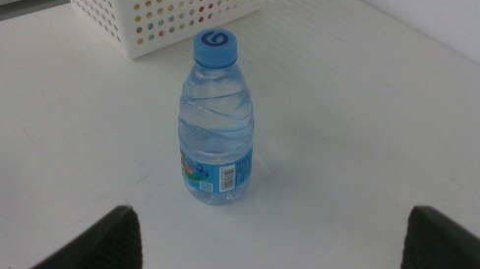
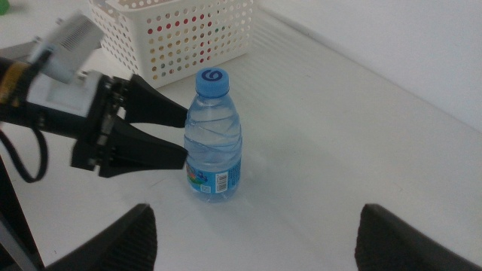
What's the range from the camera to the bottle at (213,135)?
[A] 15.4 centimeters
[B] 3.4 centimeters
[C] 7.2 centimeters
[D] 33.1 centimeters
D
